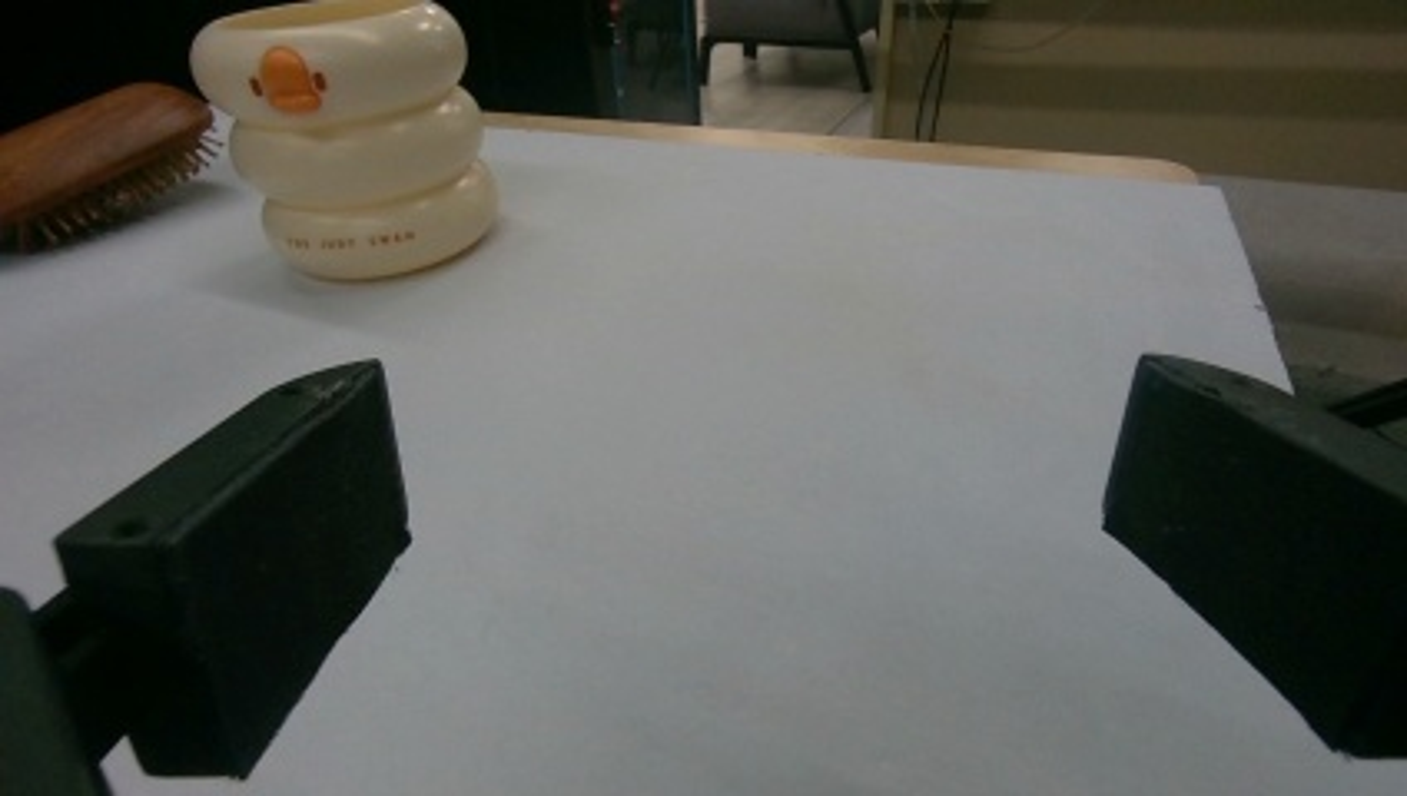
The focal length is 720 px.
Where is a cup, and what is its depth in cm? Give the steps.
Location: (350, 140)
Edge pixels: (235, 162), (478, 111)
Apparent span = √((478 − 235)² + (162 − 111)²) = 248 px
Physical span ≈ 9.9 cm
Depth = focal length × physical span ÷ apparent span = 720 × 9.9 ÷ 248 = 28.7 cm
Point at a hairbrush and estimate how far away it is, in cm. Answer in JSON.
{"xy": [91, 150], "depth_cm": 36.7}
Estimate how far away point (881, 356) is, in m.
0.242
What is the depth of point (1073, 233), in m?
0.309
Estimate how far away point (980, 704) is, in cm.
14.2
